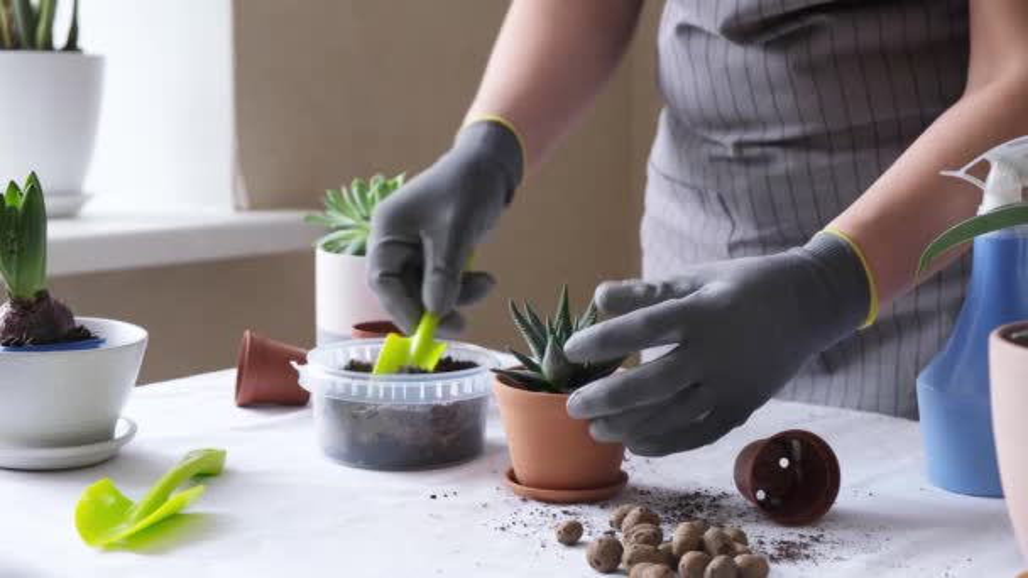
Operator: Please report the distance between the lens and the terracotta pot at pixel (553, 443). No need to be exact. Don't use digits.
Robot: one hundred thirty-one centimetres
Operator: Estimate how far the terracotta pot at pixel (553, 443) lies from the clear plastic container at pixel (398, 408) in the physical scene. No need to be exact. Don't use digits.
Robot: thirteen centimetres
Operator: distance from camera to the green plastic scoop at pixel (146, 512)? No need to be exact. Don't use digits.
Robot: one hundred twenty-four centimetres
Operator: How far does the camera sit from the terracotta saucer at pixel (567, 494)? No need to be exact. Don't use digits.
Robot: one hundred thirty centimetres
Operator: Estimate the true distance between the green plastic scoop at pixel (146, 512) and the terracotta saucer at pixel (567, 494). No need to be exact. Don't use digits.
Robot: twenty-six centimetres
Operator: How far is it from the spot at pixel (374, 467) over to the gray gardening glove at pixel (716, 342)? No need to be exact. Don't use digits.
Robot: twenty-five centimetres
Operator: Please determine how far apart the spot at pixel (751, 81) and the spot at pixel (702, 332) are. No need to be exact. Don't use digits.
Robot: fifty centimetres
